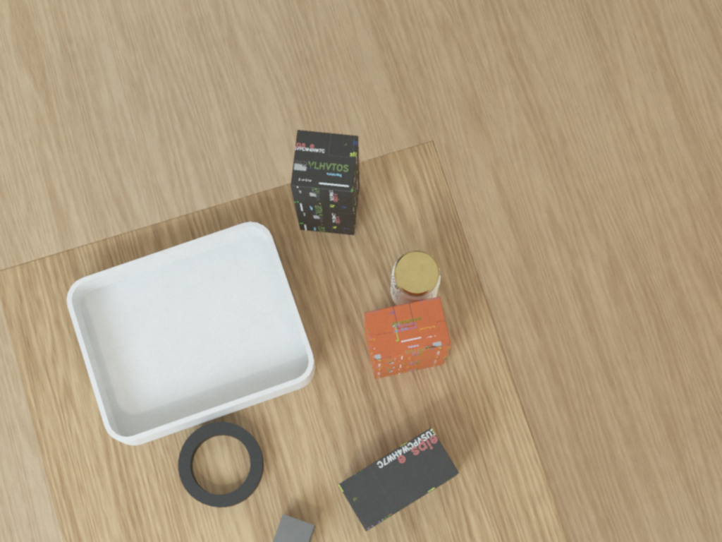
Question: Need depth of the bin from the camera. Round it.
Answer: 1.7 metres

Question: Distance, the box near (398, 479) to the bin near (190, 334)? Round it.
Answer: 0.3 metres

Question: Determine the physical width of the roll of tape. Round it.
Answer: 0.1 metres

Question: Would a ruler show the box near (398, 479) as wider than 0.15 metres? (Y/N)
Answer: N

Question: Looking at the bin, how wide is it? Round it.
Answer: 0.3 metres

